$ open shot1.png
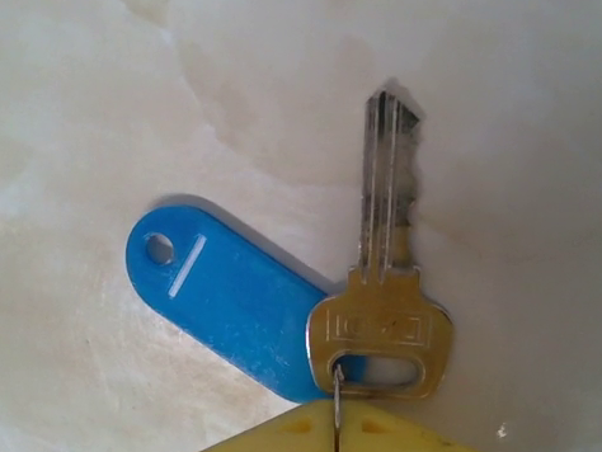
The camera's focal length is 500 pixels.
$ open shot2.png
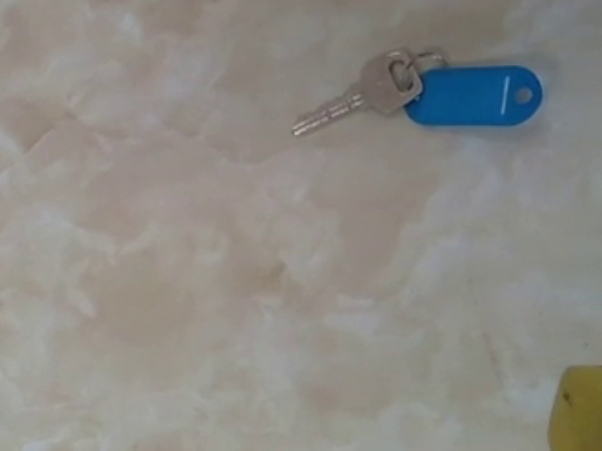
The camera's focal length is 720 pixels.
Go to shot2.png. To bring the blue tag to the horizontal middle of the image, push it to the left.
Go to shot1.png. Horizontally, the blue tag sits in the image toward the left.
